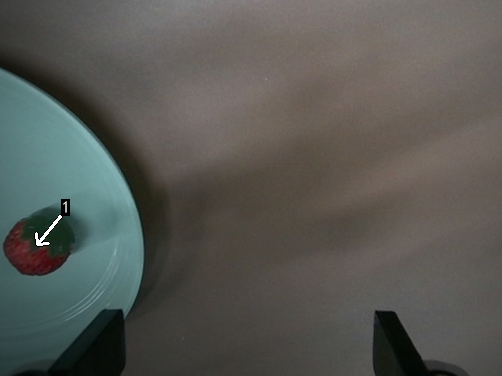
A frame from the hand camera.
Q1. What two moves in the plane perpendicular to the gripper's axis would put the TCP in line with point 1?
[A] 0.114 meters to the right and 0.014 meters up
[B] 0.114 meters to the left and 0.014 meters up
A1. B

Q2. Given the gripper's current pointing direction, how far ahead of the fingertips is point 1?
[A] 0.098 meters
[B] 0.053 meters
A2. B

